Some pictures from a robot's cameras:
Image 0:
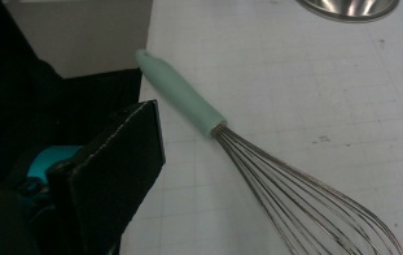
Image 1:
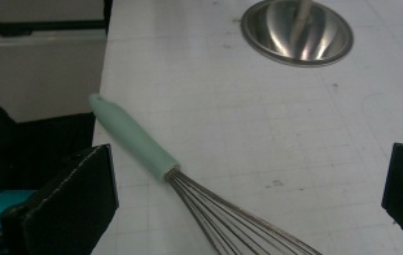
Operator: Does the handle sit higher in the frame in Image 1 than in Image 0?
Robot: No.
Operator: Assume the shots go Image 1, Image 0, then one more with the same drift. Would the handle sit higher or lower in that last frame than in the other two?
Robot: Higher.
